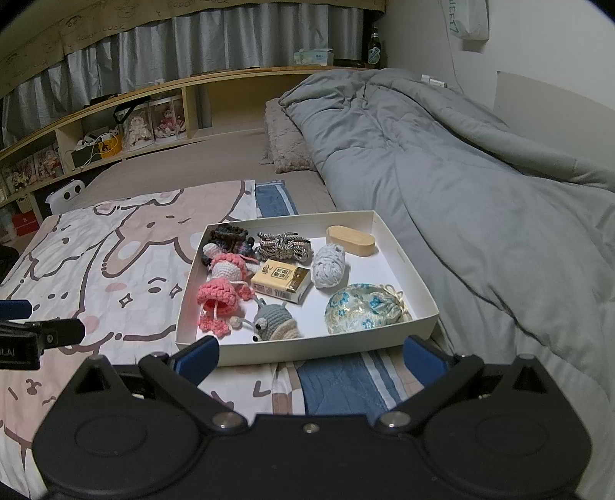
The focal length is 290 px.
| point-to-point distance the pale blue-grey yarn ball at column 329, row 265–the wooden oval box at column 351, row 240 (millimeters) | 103 |
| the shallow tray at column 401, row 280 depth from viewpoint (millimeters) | 430 |
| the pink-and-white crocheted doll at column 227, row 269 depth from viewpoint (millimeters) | 397 |
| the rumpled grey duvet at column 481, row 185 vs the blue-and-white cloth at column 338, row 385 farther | rumpled grey duvet |
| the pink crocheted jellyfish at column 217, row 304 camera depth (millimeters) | 368 |
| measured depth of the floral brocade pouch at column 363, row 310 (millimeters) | 350 |
